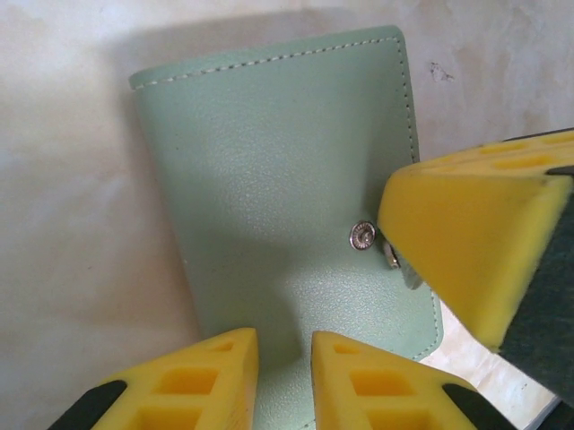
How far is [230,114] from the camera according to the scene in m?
0.08

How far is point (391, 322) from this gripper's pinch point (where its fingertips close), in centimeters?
3.8

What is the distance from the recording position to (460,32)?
144mm

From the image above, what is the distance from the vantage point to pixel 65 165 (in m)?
0.07

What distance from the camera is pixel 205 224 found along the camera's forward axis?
0.265 feet

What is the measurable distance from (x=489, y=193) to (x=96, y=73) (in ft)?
0.28

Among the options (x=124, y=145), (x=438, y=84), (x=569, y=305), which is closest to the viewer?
(x=569, y=305)

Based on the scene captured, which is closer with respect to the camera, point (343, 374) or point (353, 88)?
point (343, 374)

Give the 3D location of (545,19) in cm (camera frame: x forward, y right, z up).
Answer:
(18.1, 13.7, 10.3)

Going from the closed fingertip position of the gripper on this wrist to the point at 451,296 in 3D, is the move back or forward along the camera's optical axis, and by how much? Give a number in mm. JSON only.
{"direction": "back", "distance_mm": 21}

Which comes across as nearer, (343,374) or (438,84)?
(343,374)

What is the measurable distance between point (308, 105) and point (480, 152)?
46mm

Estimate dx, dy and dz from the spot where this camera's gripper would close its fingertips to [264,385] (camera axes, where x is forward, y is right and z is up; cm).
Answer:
(0.1, -0.5, -1.1)

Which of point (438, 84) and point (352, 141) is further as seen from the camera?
point (438, 84)

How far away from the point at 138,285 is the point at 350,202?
2.30 inches

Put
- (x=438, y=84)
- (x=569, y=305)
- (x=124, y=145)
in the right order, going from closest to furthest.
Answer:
(x=569, y=305), (x=124, y=145), (x=438, y=84)

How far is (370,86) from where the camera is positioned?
9.4cm

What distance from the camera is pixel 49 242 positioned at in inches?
2.95

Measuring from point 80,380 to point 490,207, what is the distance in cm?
9.5

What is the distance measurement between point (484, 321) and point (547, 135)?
0.06 m

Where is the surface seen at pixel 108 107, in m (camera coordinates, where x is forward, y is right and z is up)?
(0.078, -0.039, 0.025)

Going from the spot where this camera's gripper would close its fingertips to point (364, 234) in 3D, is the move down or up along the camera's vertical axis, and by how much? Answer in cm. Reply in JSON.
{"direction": "up", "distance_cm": 3.0}

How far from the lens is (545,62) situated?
0.612ft

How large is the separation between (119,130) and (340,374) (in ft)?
0.23

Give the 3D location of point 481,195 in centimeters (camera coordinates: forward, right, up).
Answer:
(6.6, 3.8, 0.4)

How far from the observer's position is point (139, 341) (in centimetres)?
8.7

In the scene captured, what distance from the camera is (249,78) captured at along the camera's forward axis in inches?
3.14
